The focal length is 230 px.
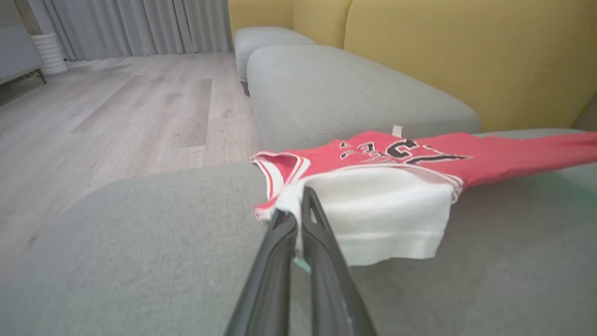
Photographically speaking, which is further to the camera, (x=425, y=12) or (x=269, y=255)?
(x=425, y=12)

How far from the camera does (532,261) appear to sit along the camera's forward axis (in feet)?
0.646

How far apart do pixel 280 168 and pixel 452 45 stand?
787 mm

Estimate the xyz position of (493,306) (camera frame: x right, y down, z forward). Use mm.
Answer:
(151, 100, 168)

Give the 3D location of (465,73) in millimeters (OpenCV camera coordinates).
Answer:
(523, -328, 692)

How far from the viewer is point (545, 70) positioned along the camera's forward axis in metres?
0.517

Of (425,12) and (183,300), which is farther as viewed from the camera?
(425,12)

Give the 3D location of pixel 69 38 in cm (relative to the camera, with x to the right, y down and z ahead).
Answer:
(-270.8, -166.0, 251.9)

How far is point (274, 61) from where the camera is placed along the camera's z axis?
980mm

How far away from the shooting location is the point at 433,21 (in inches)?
30.76

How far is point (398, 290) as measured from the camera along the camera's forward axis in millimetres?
180

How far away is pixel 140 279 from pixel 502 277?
30.9cm

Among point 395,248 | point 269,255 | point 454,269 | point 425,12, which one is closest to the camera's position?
point 269,255

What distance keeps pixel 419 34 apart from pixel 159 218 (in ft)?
3.434

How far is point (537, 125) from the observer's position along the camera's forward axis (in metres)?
0.597

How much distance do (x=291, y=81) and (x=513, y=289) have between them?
71.7 cm

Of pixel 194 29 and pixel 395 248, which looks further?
pixel 194 29

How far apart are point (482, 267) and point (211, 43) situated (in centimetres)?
364.9

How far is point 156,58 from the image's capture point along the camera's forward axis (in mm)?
2707

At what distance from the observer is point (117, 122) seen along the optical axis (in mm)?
1282

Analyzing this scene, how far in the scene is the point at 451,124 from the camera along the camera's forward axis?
57.9cm

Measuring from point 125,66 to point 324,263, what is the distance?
324.3 centimetres

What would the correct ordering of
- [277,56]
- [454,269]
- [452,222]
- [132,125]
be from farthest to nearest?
[132,125] → [277,56] → [452,222] → [454,269]
